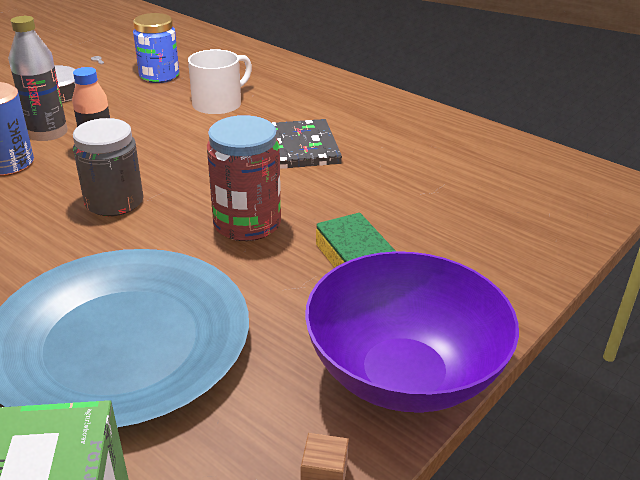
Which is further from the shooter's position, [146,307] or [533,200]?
[533,200]

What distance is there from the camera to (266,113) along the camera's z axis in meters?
1.177

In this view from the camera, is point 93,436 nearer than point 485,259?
Yes

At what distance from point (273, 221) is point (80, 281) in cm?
23.4

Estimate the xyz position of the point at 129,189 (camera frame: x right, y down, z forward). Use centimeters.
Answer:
(-23.9, -6.3, 91.5)

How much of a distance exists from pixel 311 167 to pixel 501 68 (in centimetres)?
261.9

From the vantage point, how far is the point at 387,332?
0.753 meters

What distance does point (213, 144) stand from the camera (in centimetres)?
82.7

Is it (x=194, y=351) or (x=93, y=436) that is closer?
(x=93, y=436)

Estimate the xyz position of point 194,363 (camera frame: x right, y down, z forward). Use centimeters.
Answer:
(-12.2, 12.0, 71.0)

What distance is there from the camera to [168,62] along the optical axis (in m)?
1.248

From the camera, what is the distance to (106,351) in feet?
2.385

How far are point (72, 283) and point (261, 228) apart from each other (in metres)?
0.225

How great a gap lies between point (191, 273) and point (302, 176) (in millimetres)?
269

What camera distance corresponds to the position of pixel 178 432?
65.2cm

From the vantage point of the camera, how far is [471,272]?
2.404 ft

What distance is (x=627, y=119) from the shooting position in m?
2.993
